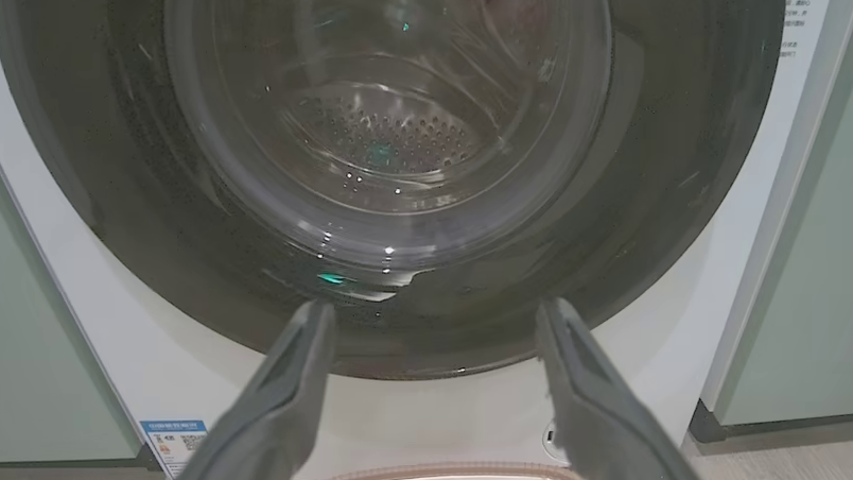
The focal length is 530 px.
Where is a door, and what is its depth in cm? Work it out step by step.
Position in the image: (71, 151)
Edge pixels: (29, 132), (755, 132)
Span in the image = 755 - 29 = 726 px
True span ≈ 48.0 cm
Distance = focal length · true span / span in the image = 530 · 48.0 / 726 = 35.0 cm
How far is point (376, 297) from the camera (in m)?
0.431
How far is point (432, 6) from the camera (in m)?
0.363
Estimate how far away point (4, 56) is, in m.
0.314
